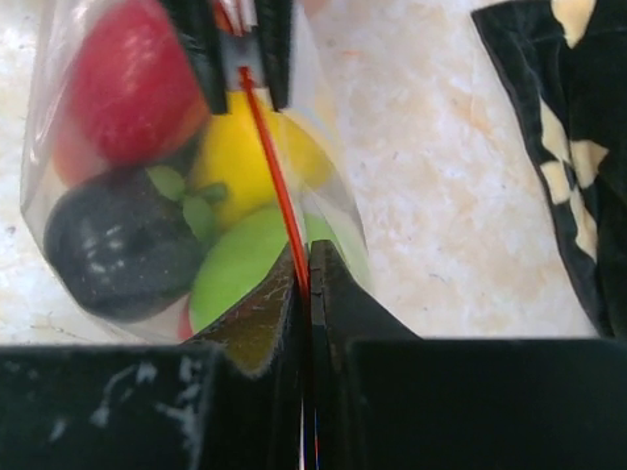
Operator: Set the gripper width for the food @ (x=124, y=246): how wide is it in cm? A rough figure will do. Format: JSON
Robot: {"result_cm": 6}
